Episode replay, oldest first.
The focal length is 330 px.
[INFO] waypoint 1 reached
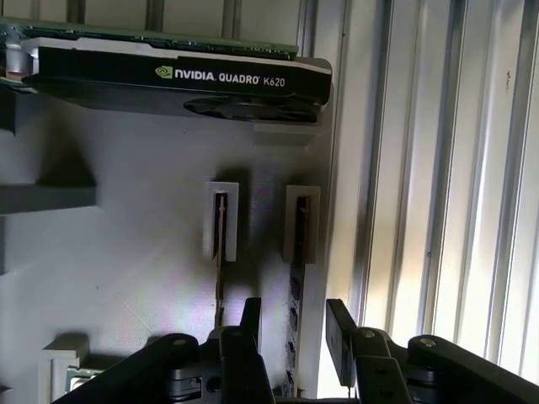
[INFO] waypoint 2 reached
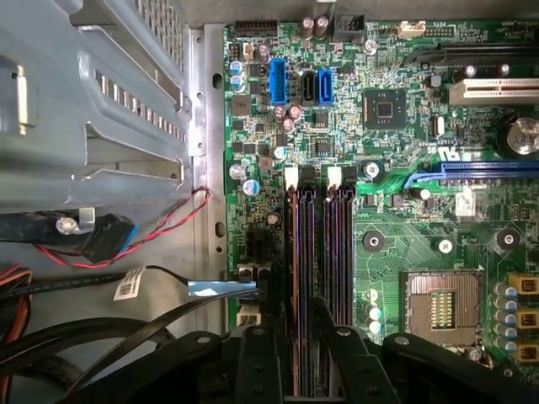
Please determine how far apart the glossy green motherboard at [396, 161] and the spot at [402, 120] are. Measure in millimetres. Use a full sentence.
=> The 3D distance between the glossy green motherboard at [396, 161] and the spot at [402, 120] comes to 22 mm.
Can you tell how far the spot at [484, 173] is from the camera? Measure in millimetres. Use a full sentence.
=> The spot at [484, 173] has a depth from the camera of 173 mm.
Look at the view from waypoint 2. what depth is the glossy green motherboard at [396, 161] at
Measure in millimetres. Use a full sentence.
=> The depth at the glossy green motherboard at [396, 161] is 180 mm.
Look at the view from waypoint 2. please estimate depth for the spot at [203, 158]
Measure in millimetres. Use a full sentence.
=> Relative to the camera, the spot at [203, 158] sits at a depth of 191 mm.
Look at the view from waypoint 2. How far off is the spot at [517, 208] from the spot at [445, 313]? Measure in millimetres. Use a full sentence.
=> The straight-line distance between the spot at [445, 313] and the spot at [517, 208] is 71 mm.
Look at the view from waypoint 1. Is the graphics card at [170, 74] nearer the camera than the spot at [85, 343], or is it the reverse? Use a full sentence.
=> Between the graphics card at [170, 74] and the spot at [85, 343], the lens is nearest to the graphics card at [170, 74].
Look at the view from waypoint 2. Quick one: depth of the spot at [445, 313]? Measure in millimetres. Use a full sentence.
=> Relative to the camera, the spot at [445, 313] sits at a depth of 183 mm.
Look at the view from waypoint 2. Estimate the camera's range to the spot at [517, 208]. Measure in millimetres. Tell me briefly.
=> The spot at [517, 208] is at a depth of 182 mm.
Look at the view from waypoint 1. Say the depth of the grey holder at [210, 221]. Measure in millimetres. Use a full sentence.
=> By my estimate, the grey holder at [210, 221] is 146 mm from the camera.
